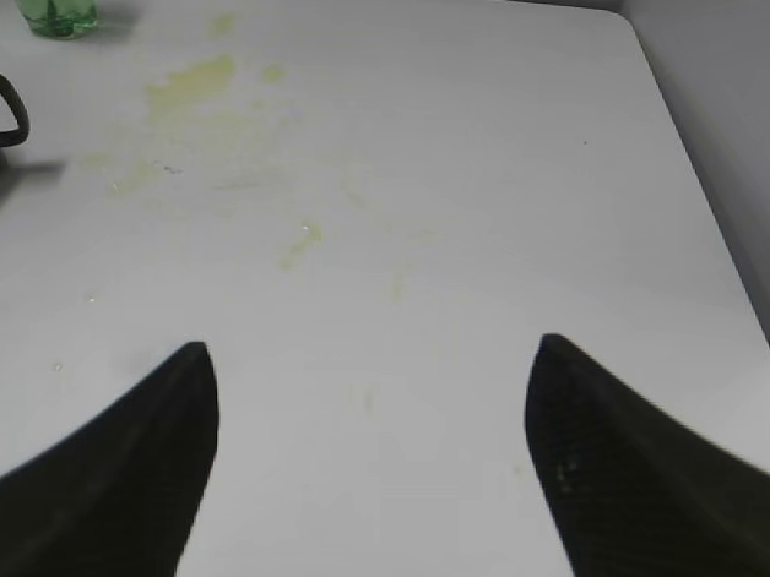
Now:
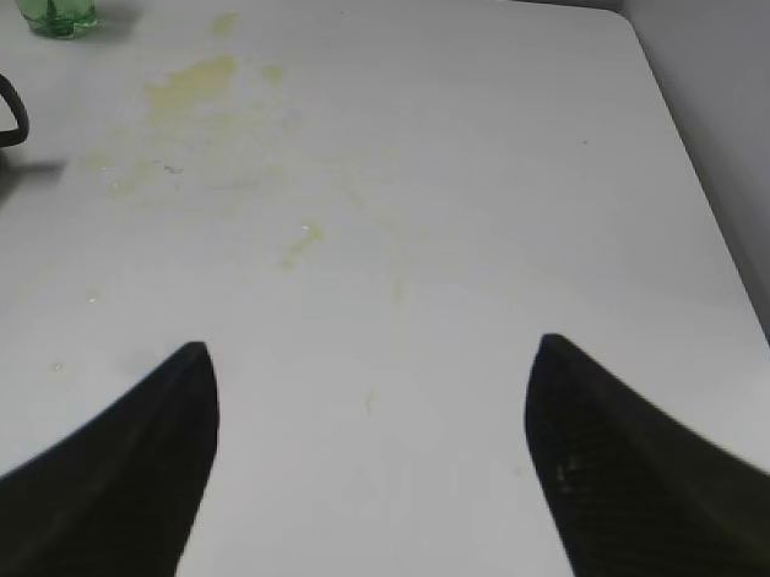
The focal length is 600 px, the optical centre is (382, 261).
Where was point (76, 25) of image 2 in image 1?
[76, 25]
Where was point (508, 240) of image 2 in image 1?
[507, 241]
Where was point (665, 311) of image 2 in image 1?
[664, 312]
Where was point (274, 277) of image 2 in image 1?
[273, 277]
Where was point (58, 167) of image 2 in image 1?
[58, 167]
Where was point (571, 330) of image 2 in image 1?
[570, 329]
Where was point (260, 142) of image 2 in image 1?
[260, 143]
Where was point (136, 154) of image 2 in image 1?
[136, 155]
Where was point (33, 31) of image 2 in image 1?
[33, 31]
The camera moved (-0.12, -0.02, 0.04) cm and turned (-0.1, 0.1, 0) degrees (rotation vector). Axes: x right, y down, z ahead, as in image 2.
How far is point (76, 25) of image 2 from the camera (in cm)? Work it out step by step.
Match in image 1: (76, 25)
Lens distortion: small
Without the rotation = (76, 25) rotated by (0.1, -0.1, 0) degrees = (74, 24)
Disparity in x = 74 − 76 = -2 px, too small to triangulate
Depth ≈ 52.0 cm
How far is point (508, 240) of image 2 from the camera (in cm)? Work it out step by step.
Match in image 1: (507, 241)
Lens distortion: small
Without the rotation = (507, 241) rotated by (0.1, -0.1, 0) degrees = (506, 240)
Disparity in x = 506 − 508 = -2 px, too small to triangulate
Depth ≈ 41.7 cm
